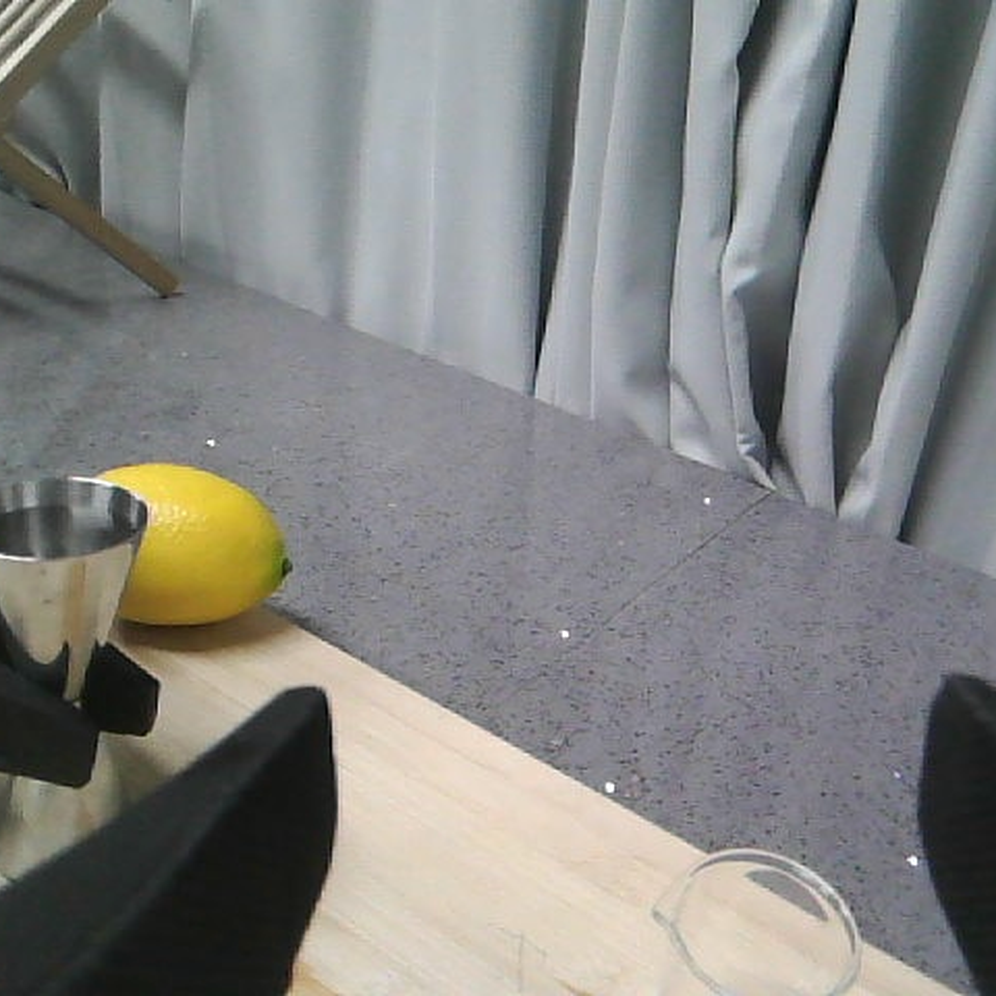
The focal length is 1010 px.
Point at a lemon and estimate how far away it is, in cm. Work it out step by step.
Pixel: (183, 544)
Endpoints: (184, 466), (211, 623)
Size in pixels = √((211 − 184)² + (623 − 466)²) = 159 px
True size ≈ 6.4 cm
Depth = focal length × true size ÷ size in pixels = 1010 × 6.4 ÷ 159 = 40.7 cm
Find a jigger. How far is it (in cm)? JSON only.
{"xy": [46, 571], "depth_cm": 26.5}
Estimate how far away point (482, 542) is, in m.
0.56
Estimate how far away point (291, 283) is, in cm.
85.5
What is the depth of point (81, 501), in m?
0.29
